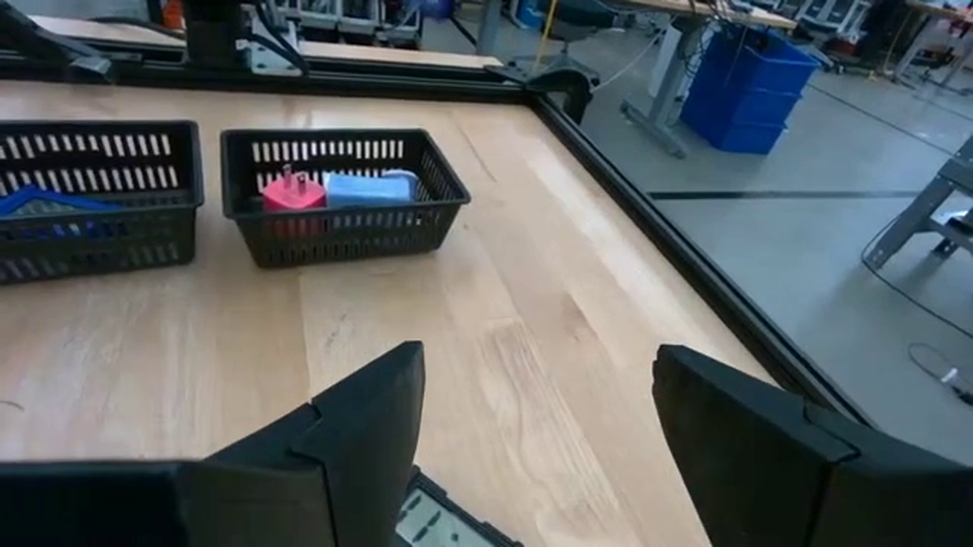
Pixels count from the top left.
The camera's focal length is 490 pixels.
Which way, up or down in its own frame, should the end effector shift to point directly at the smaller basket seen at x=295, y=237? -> Down.
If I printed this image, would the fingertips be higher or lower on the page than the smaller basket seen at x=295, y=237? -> Lower.
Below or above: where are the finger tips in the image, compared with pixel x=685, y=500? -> Above.
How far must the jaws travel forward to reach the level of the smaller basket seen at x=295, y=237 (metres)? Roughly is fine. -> 0.20 metres.
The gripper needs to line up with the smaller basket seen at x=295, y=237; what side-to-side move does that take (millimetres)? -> Left by 132 millimetres.
